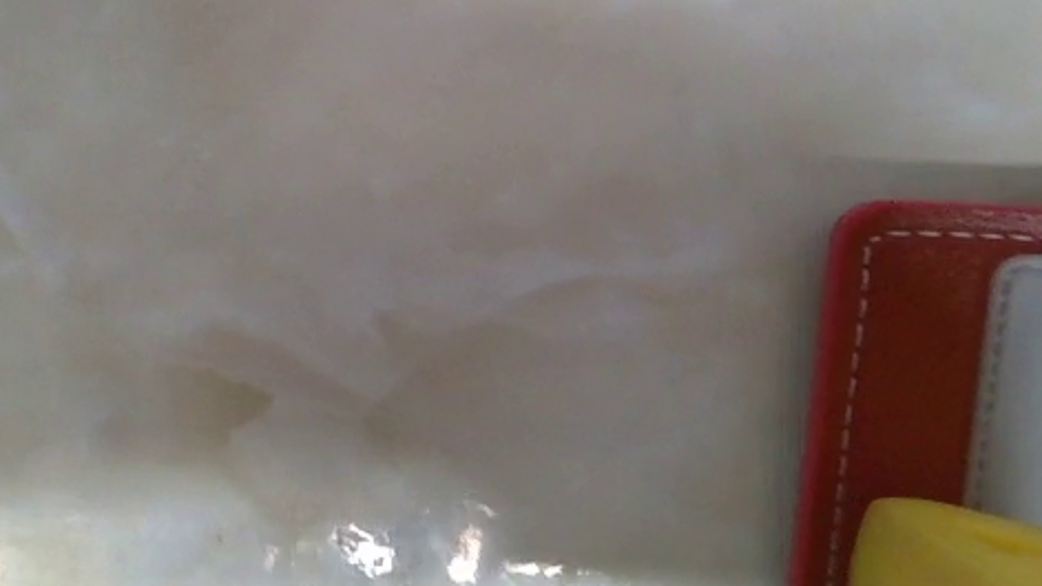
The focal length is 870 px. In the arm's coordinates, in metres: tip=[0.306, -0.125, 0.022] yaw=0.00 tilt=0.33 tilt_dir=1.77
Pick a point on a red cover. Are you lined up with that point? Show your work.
Red cover: pixel (912, 266)
Going straight down, the gripper lands at: (428, 489)
Gap right in the picture ≈ 0.052 m
Gap up in the picture ≈ 0.029 m
Picture right, in the arm's axes = (cos(yaw), sin(yaw)) = (cos(0.00), sin(0.00)) = (1.000, 0.000)
Picture up, in the arm's axes = (-sin(yaw), cos(yaw)) = (0.000, 1.000)
Move = gap right · picture right + gap up · picture up = 0.052 · (1.000, 0.000) + 0.029 · (0.000, 1.000) = (0.052, 0.029) m
Goal = tip + move = (0.306, -0.125) + (0.052, 0.029) = (0.358, -0.096) m
Distance to move = √(0.052² + 0.029²) = 0.060 m
Lined up (within 0.02 m)? 0.060 ≥ 0.02, so no
